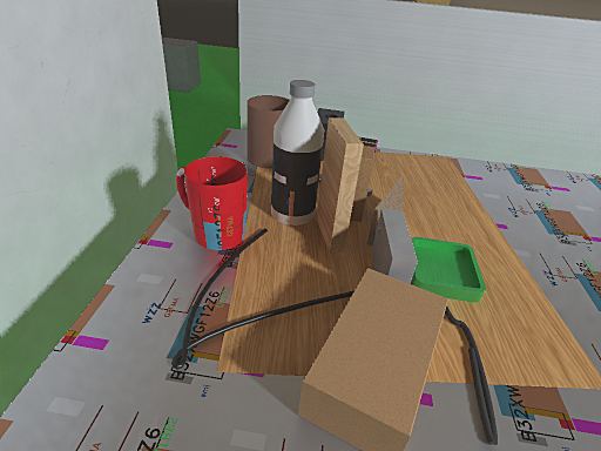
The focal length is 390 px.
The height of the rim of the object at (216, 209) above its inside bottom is 8.7 cm.
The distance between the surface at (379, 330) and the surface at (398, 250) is 9.8 cm.
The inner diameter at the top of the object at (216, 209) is 7.1 cm.
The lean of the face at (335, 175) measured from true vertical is 0°.
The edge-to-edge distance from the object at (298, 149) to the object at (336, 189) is 0.5 cm.
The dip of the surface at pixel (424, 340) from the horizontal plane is 0°.
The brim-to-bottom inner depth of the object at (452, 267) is 1.2 cm.
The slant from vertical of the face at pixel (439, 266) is 90°.
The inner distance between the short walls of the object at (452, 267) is 7.8 cm.
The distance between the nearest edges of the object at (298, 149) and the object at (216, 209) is 4.5 cm.
